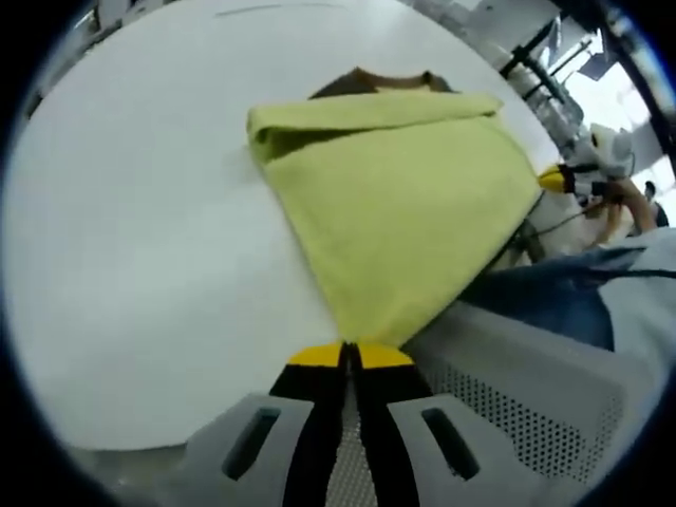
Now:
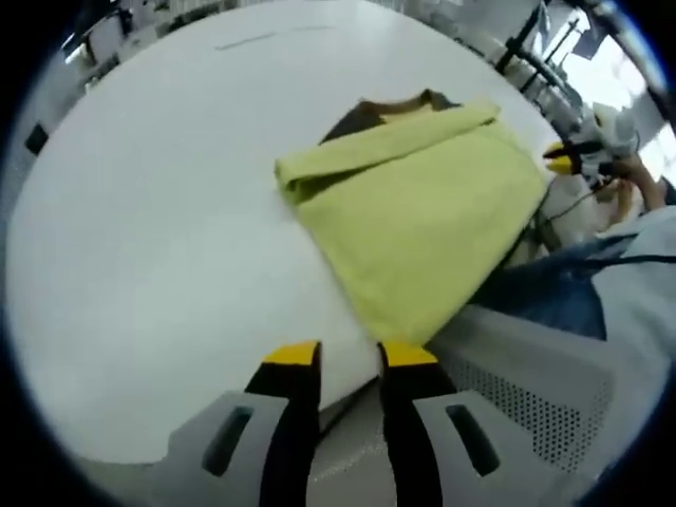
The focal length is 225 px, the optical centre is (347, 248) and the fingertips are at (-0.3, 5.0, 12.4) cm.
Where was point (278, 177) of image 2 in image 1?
[249, 129]
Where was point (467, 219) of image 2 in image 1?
[460, 205]
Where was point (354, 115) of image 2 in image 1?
[346, 80]
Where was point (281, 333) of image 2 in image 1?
[245, 312]
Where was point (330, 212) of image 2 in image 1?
[304, 173]
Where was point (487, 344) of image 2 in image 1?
[478, 347]
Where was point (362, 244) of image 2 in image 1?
[339, 213]
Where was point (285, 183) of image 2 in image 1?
[255, 132]
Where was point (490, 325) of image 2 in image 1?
[483, 326]
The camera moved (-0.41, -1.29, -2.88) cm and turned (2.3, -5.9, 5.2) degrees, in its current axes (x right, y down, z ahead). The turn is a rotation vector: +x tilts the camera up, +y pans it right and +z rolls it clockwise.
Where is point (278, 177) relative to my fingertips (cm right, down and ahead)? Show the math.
In image 1: (249, 129)
Lens distortion: too large to triangulate
Depth ≈ 17.5 cm
Right of the camera ≈ -5.8 cm
Down from the camera ≈ -5.9 cm
Offset = (right, down, depth) - fingertips = (-5.8, -5.9, 17.5) - (-0.3, 5.0, 12.4) = (-5.5, -10.9, 5.1) cm
Between the fingers? no
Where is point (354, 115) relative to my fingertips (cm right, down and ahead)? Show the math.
In image 1: (346, 80)
Lens distortion: too large to triangulate
Depth ≈ 20.1 cm
Right of the camera ≈ 0.7 cm
Down from the camera ≈ -13.6 cm
Offset = (right, down, depth) - fingertips = (0.7, -13.6, 20.1) - (-0.3, 5.0, 12.4) = (1.0, -18.6, 7.7) cm
Between the fingers? no
